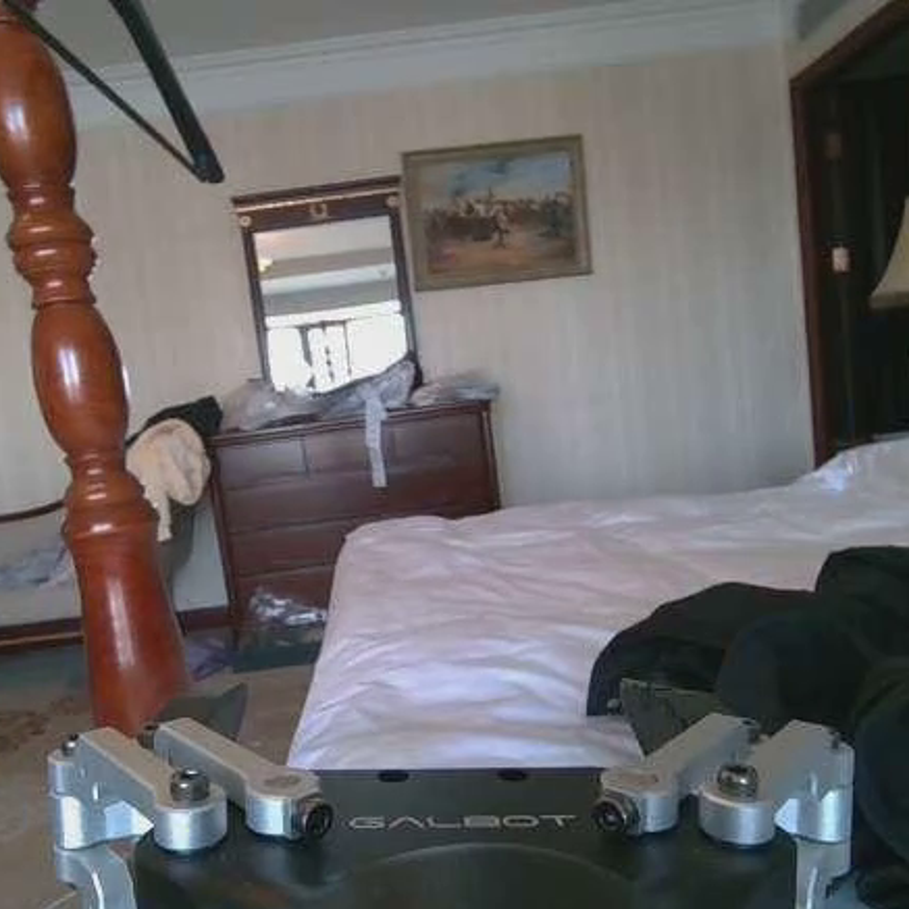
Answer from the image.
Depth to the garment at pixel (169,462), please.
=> Approximately 3.03 metres.
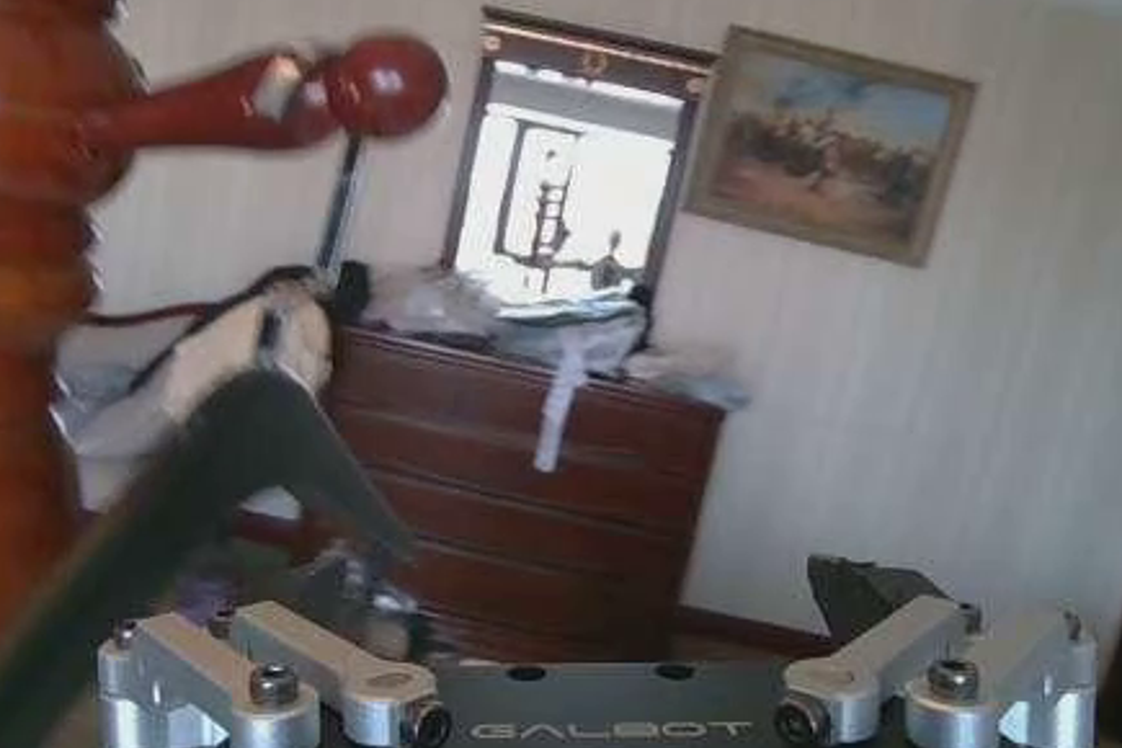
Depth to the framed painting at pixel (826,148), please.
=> Approximately 3.30 metres.
